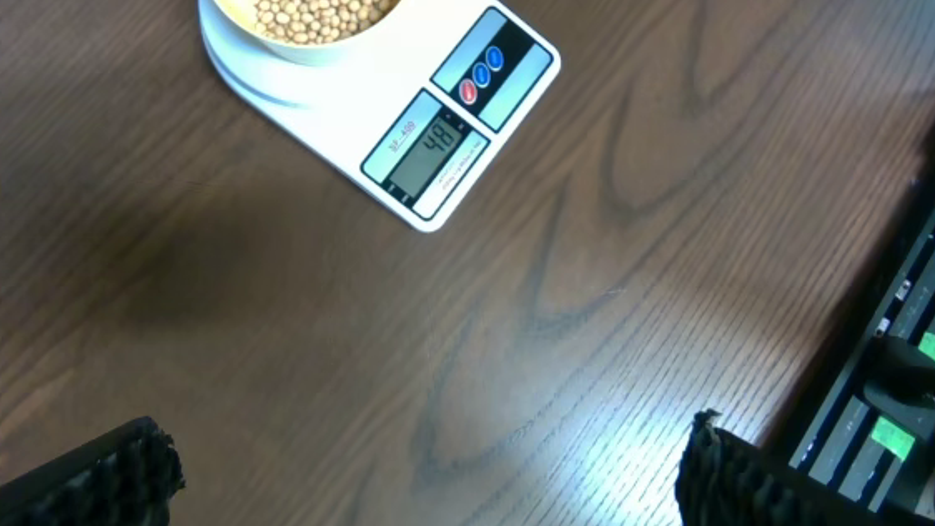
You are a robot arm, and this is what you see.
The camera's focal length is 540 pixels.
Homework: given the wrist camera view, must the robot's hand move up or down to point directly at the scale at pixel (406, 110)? Up.
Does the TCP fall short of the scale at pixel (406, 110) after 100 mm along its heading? Yes.
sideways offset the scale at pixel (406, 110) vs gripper 17 mm left.
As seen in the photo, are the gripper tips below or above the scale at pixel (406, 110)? Below.
